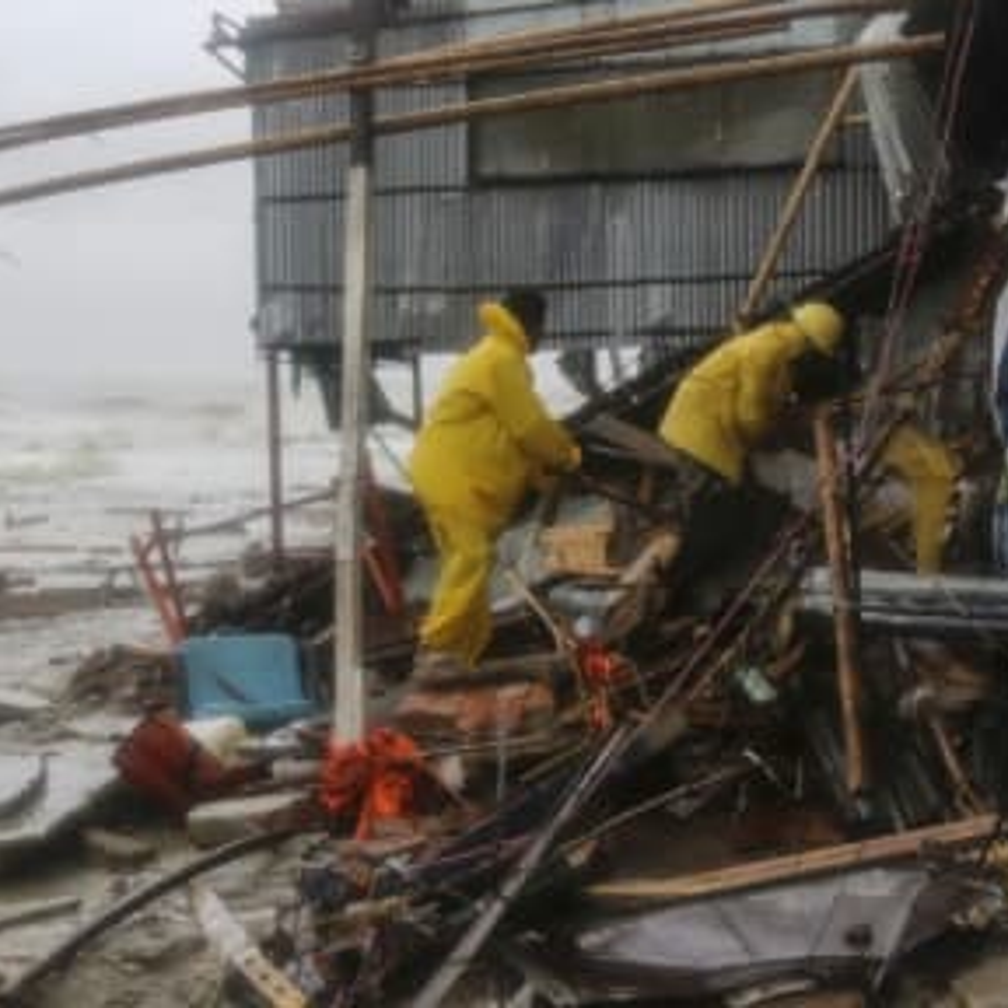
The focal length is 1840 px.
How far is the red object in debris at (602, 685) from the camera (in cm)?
758.2
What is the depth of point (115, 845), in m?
7.859
